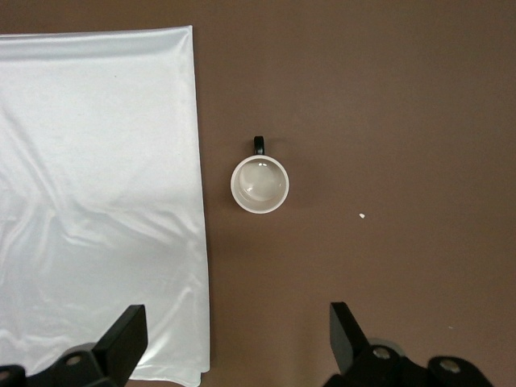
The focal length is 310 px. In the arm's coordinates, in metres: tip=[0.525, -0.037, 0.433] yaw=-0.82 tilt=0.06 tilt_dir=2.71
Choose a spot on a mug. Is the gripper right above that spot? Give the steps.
Mug: pixel (260, 185)
Spot straight below the gripper: (265, 194)
Error right in the picture ≈ -0.010 m
Error up in the picture ≈ 0.017 m
Picture right, in the arm's axes = (cos(yaw), sin(yaw)) = (cos(-0.82), sin(-0.82)) = (0.682, -0.731)
Picture up, in the arm's axes = (-sin(yaw), cos(yaw)) = (0.731, 0.682)
Move = error right × picture right + error up × picture up = -0.010 × (0.682, -0.731) + 0.017 × (0.731, 0.682) = (0.006, 0.019) m
Goal = tip + move = (0.525, -0.037) + (0.006, 0.019) = (0.531, -0.018) m
Length of the move = √(0.006² + 0.019²) = 0.01992 m
Lined up (within 0.02 m)? 0.01992 < 0.02, so yes
